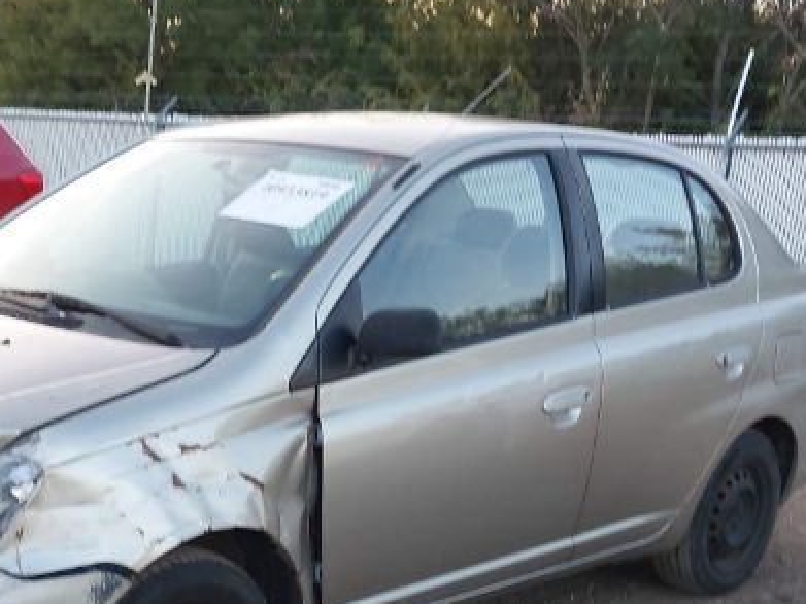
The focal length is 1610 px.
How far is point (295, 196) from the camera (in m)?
4.797
